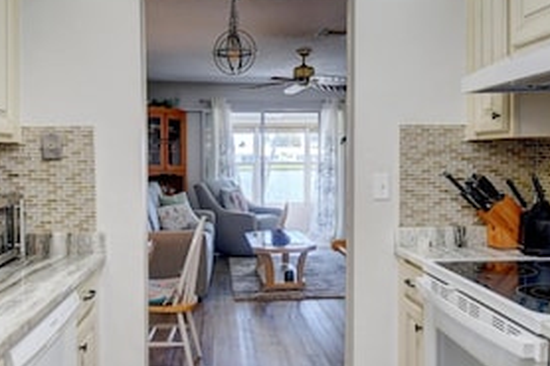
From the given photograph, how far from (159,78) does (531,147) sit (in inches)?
215

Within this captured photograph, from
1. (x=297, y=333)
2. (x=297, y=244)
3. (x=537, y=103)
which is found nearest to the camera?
(x=537, y=103)

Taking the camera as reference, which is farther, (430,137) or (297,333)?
(297,333)

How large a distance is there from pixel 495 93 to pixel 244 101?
18.3ft

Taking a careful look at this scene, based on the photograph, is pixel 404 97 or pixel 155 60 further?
pixel 155 60

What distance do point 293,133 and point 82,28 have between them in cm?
578

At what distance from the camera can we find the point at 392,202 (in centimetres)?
230

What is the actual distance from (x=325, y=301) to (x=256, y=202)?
3.32 metres

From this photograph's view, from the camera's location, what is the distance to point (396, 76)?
2275 mm

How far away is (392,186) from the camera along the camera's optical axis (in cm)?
230

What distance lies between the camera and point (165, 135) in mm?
6715

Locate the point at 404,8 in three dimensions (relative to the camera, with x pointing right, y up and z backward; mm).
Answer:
(555, 756, -2271)

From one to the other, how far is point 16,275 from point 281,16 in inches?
117

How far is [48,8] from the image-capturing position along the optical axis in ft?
6.93

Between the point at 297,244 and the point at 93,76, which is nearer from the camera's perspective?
the point at 93,76

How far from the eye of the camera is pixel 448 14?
90.4 inches

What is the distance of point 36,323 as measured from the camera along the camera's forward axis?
1391mm

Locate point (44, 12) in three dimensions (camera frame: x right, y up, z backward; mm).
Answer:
(-959, 706, -2113)

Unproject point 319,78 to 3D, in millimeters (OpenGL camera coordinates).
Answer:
(553, 1354, -6714)

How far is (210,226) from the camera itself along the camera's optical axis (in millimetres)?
5439

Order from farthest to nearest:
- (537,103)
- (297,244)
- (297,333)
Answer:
(297,244) > (297,333) > (537,103)

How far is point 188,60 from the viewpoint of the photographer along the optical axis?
5.83 m

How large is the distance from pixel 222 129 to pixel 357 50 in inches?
206
